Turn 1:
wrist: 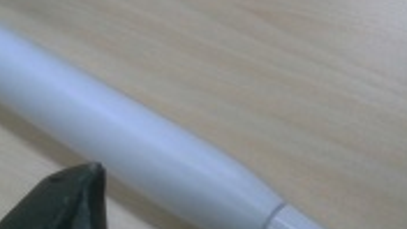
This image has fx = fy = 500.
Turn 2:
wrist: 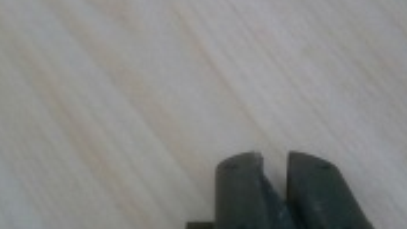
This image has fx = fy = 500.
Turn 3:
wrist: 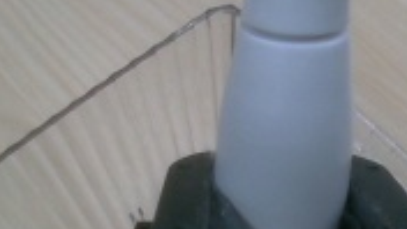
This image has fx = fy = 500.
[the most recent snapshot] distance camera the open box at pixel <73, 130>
around 25.3 centimeters
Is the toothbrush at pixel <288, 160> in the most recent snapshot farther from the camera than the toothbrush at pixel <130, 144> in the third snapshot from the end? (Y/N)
N
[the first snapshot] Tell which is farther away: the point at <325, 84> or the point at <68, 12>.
the point at <68, 12>
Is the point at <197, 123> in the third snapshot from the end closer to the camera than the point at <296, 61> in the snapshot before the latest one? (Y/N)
N
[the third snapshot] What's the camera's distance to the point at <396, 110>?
around 25.6 centimeters
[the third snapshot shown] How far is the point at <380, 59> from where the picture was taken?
around 27.6 centimeters
